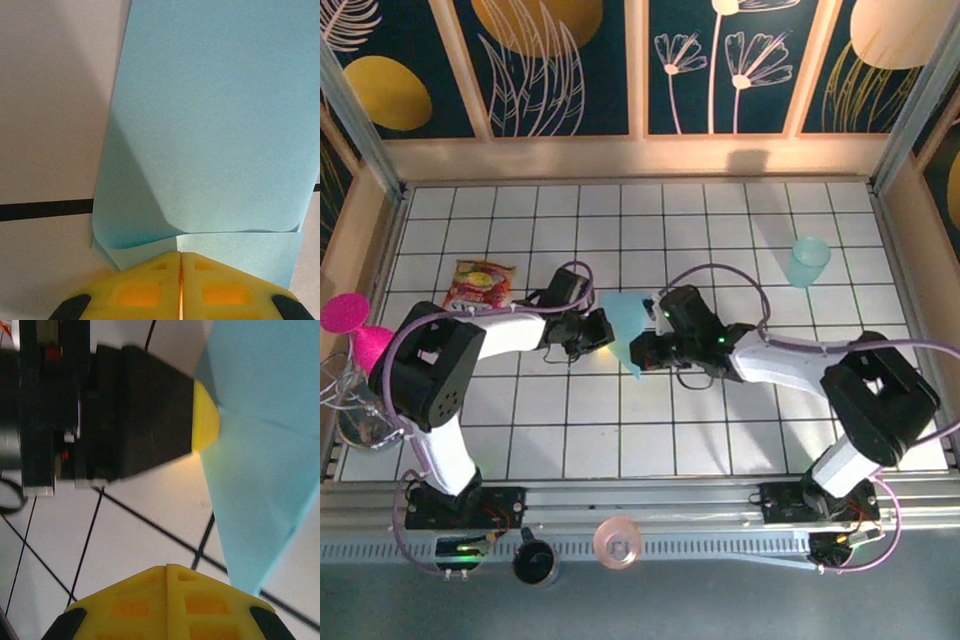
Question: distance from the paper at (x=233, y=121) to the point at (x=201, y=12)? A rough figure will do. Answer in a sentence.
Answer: I get 3 centimetres.

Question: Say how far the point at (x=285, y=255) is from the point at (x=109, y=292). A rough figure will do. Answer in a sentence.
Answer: My estimate is 9 centimetres.

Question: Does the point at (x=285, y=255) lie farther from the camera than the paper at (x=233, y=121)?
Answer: yep

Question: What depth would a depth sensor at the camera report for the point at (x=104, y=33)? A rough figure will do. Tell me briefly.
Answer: 7 centimetres, roughly.

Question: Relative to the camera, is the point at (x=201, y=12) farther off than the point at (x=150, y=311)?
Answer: yep

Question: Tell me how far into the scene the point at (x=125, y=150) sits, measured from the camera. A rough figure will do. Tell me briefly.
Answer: Somewhere near 8 centimetres.

